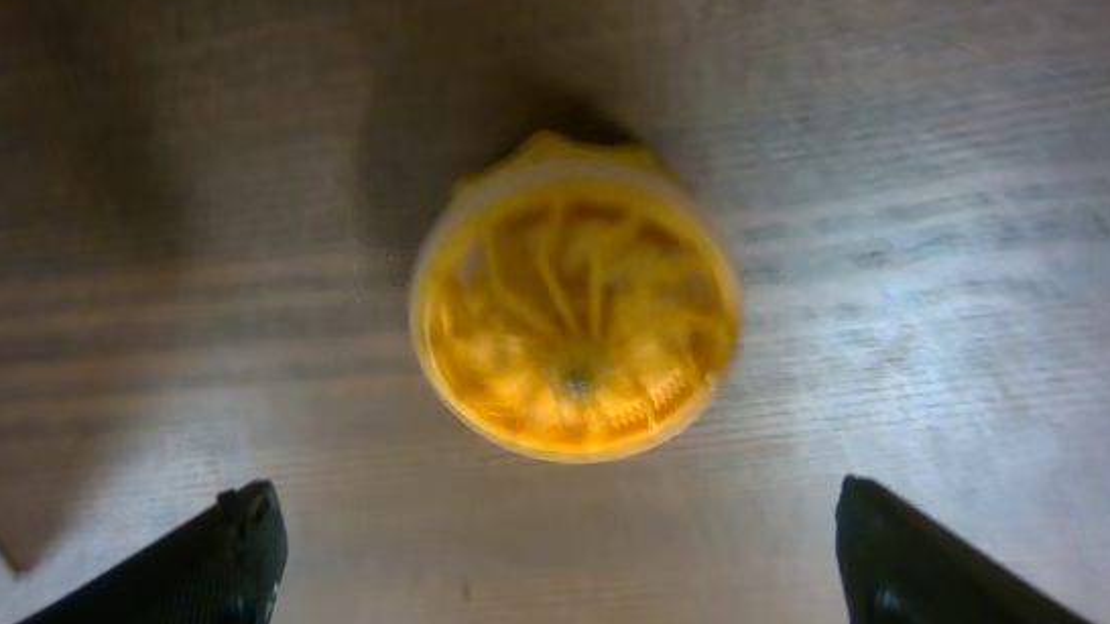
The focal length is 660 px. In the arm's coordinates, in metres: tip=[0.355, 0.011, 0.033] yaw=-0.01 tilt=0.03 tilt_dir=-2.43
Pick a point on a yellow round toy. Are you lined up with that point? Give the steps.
Yellow round toy: pixel (574, 295)
Where the gripper would land: (544, 449)
Gap right in the picture ≈ 0.005 m
Gap up in the picture ≈ 0.028 m
Picture right, in the arm's axes = (cos(yaw), sin(yaw)) = (cos(-0.01), sin(-0.01)) = (1.000, -0.010)
Picture up, in the arm's axes = (-sin(yaw), cos(yaw)) = (0.010, 1.000)
Move = gap right · picture right + gap up · picture up = 0.005 · (1.000, -0.010) + 0.028 · (0.010, 1.000) = (0.005, 0.028) m
Target = tip + move = (0.355, 0.011) + (0.005, 0.028) = (0.360, 0.039) m
Distance to move = √(0.005² + 0.028²) = 0.028 m
Lined up (within 0.02 m)? 0.028 ≥ 0.02, so no
